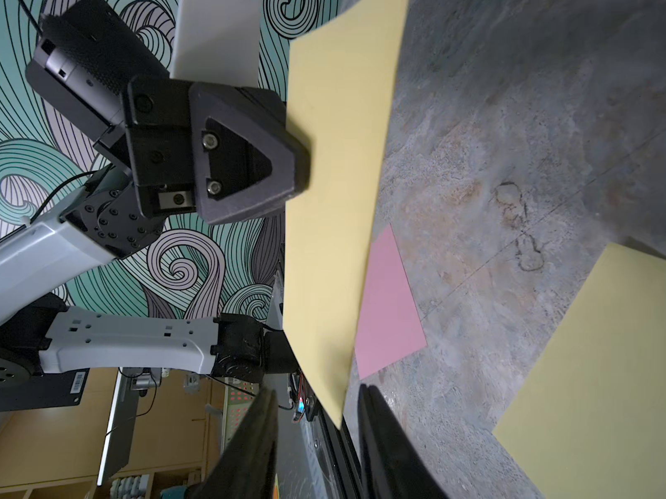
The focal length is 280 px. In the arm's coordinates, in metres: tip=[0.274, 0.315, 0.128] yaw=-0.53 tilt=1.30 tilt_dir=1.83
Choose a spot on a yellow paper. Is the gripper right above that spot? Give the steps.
Yellow paper: pixel (600, 430)
Where the gripper would land: (550, 386)
Offset right in the image ≈ 0.015 m
Offset up in the image ≈ -0.014 m
Image right, in the arm's axes = (cos(yaw), sin(yaw)) = (cos(-0.53), sin(-0.53)) = (0.863, -0.506)
Image up, in the arm's axes = (-sin(yaw), cos(yaw)) = (0.506, 0.863)
Move = offset right * image right + offset up * image up = 0.015 * (0.863, -0.506) + (-0.014) * (0.506, 0.863) = (0.006, -0.020) m
Target = tip + move = (0.274, 0.315) + (0.006, -0.020) = (0.280, 0.295) m
Distance to move = sqrt(0.006^2 + (-0.020)^2) = 0.021 m
Lined up (within 0.02 m)? 0.021 >= 0.02, so no
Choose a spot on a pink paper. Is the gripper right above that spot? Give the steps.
Pink paper: pixel (389, 324)
Where the gripper would land: (550, 386)
Offset right in the image ≈ -0.131 m
Offset up in the image ≈ 0.031 m
Image right, in the arm's axes = (cos(yaw), sin(yaw)) = (cos(-0.53), sin(-0.53)) = (0.863, -0.506)
Image up, in the arm's axes = (-sin(yaw), cos(yaw)) = (0.506, 0.863)
Move = offset right * image right + offset up * image up = -0.131 * (0.863, -0.506) + 0.031 * (0.506, 0.863) = (-0.097, 0.093) m
Target = tip + move = (0.274, 0.315) + (-0.097, 0.093) = (0.177, 0.408) m
Distance to move = sqrt((-0.097)^2 + 0.093^2) = 0.134 m
Lined up (within 0.02 m)? 0.134 >= 0.02, so no
